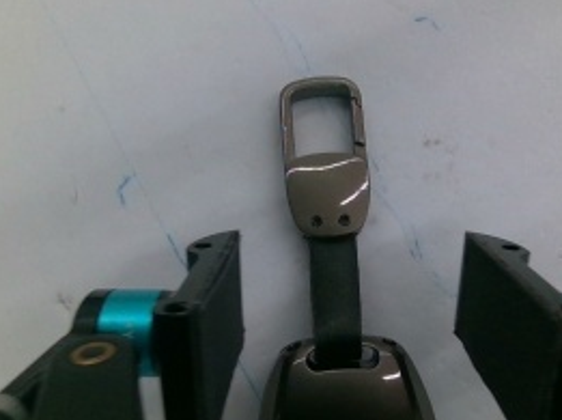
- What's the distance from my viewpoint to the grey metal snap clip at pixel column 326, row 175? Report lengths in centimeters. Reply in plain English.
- From the viewpoint of this photo, the grey metal snap clip at pixel column 326, row 175 is 11.3 cm away.
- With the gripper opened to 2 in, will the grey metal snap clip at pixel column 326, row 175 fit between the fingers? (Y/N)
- Y.
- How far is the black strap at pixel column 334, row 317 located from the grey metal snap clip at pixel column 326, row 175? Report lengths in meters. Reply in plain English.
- The black strap at pixel column 334, row 317 and the grey metal snap clip at pixel column 326, row 175 are 0.034 m apart.
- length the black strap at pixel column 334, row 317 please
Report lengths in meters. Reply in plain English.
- The actual length of the black strap at pixel column 334, row 317 is close to 0.030 m.
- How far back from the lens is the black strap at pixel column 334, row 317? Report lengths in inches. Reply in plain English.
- The black strap at pixel column 334, row 317 appears at a camera distance of 4.2 in.
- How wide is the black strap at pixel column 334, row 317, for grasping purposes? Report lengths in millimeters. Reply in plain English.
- To grasp the black strap at pixel column 334, row 317, the gripper must open about 10 mm.
